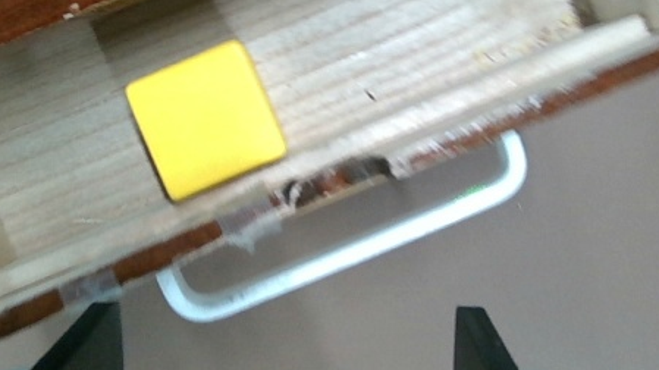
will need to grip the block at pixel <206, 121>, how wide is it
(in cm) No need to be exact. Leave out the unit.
5
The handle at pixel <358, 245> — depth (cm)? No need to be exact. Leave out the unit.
31
